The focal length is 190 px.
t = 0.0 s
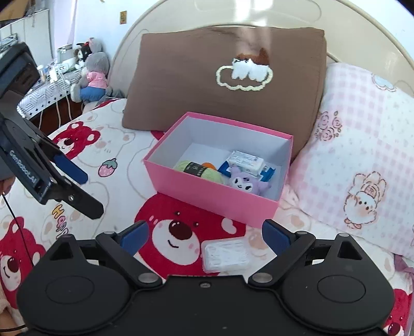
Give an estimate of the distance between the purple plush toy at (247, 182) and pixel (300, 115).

8.1 in

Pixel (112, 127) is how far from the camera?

25.9 in

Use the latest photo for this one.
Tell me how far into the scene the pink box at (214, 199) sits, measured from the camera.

14.6 in

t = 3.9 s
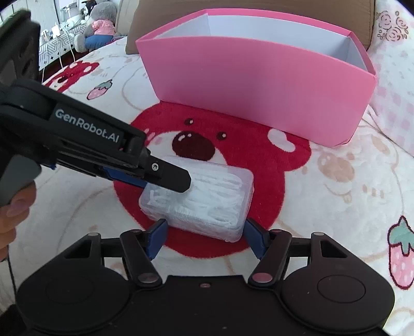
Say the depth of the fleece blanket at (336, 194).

6.3 in

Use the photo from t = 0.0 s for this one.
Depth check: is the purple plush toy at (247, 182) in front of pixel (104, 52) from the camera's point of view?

yep

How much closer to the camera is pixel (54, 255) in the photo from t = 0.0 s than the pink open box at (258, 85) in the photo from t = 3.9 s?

4.7 in

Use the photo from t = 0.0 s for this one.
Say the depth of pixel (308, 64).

12.9 in

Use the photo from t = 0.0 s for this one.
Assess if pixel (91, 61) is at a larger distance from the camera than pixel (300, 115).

yep

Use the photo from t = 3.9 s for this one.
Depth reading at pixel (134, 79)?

13.6 in

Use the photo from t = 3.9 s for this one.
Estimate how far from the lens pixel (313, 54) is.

4.6 in

